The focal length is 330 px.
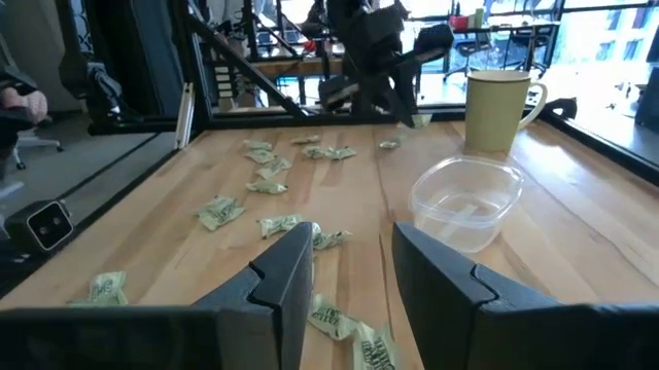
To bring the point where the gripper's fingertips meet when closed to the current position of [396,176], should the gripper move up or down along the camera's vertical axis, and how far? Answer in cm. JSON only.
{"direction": "up", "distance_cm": 2.9}

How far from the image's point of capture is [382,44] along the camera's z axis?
0.407 metres

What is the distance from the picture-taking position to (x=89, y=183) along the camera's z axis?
2.371m

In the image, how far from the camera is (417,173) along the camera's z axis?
0.501m

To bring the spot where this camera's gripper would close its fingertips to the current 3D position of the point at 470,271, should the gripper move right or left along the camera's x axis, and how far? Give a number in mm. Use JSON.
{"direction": "right", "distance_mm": 20}

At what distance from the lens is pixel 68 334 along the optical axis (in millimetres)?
34

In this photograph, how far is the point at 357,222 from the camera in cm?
39.6

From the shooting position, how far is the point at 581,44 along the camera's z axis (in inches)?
147.90

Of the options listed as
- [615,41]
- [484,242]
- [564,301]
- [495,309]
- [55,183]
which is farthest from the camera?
[615,41]

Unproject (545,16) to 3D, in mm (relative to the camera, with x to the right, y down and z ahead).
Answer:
(2435, -1859, 3712)

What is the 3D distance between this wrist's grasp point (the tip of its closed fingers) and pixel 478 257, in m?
0.265

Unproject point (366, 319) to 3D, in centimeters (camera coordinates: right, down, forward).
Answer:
(3.2, 11.0, 27.2)

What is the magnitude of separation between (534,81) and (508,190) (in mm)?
235

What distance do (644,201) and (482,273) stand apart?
1.551ft

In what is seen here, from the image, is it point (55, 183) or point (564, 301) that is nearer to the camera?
point (564, 301)

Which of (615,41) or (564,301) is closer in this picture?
(564,301)

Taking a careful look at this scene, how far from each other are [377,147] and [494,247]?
0.302 meters

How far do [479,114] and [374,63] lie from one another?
0.230 metres

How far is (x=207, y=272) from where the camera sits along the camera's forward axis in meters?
0.331

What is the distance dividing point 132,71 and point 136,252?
267.4 cm

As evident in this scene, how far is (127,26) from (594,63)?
4.672 metres

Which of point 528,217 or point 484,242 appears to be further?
point 528,217

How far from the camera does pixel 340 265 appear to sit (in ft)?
1.086

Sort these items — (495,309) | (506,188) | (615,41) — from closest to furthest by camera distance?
(495,309) < (506,188) < (615,41)

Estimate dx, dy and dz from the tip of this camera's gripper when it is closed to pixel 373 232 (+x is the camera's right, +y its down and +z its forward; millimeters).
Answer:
(41, 37, 266)

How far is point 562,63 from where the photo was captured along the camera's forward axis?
3852mm

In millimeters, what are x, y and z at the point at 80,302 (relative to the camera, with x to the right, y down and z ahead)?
(-224, 109, 303)
